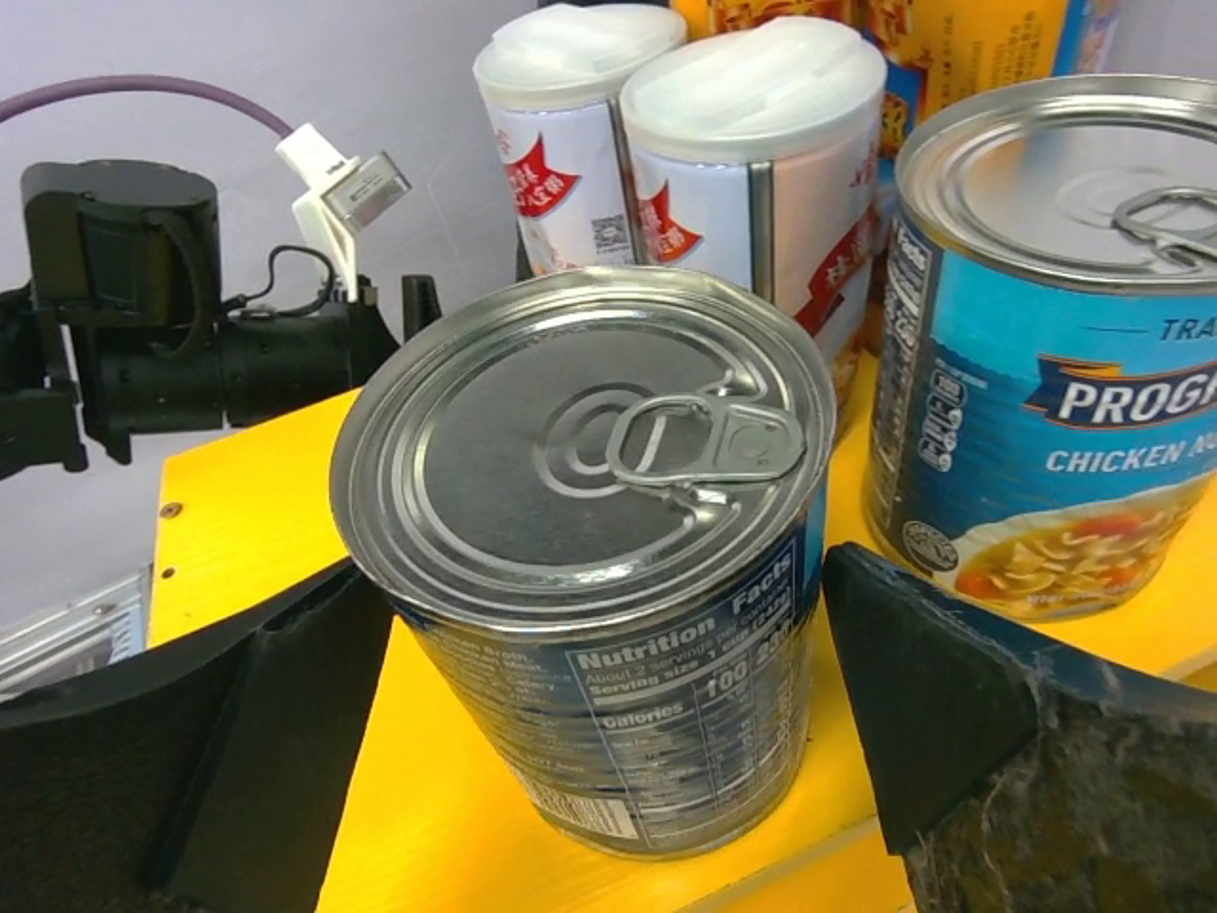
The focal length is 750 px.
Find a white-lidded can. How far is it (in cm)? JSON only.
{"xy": [750, 124], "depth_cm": 17.2}
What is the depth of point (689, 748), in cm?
12.7
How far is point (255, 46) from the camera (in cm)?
53.8
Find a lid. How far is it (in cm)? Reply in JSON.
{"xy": [580, 451], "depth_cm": 11.5}
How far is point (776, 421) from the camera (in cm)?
11.0
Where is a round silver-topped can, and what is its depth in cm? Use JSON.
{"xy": [1046, 427], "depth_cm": 15.2}
